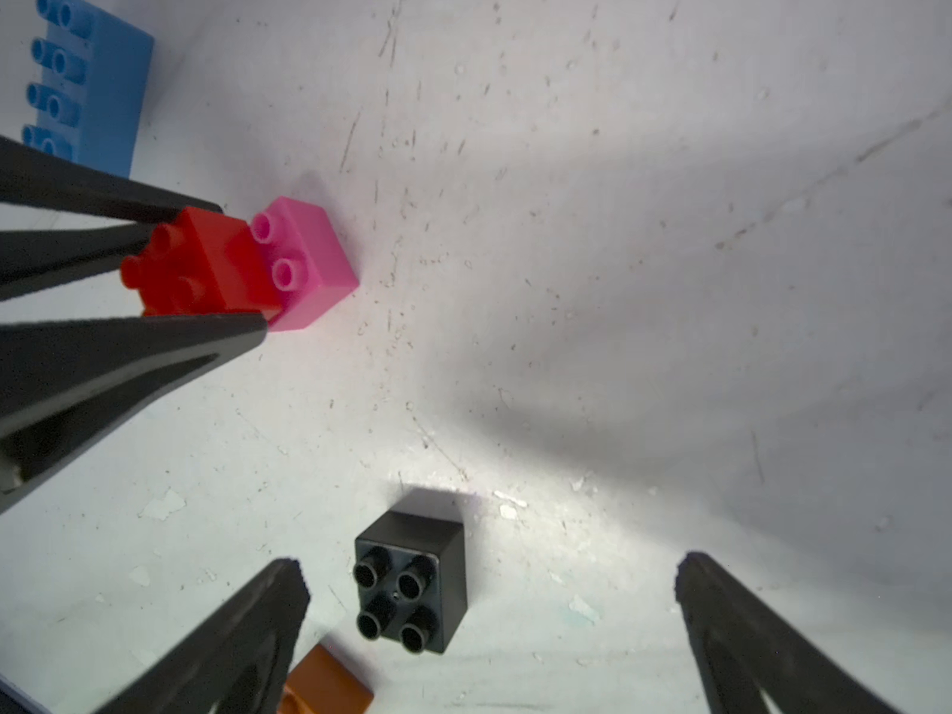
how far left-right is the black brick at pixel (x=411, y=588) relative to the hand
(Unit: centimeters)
Left by 2.4 cm
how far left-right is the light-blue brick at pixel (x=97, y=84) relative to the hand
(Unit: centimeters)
Left by 15.5 cm
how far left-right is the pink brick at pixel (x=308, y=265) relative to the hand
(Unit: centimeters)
Left by 5.7 cm
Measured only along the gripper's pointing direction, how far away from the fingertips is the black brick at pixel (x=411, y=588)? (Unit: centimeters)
Roughly 1.9 cm
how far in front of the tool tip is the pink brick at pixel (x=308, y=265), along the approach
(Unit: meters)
Roughly 0.062 m
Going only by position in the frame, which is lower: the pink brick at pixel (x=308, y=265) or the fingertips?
The fingertips
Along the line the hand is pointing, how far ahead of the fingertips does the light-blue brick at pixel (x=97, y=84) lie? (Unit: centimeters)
Roughly 12.3 cm
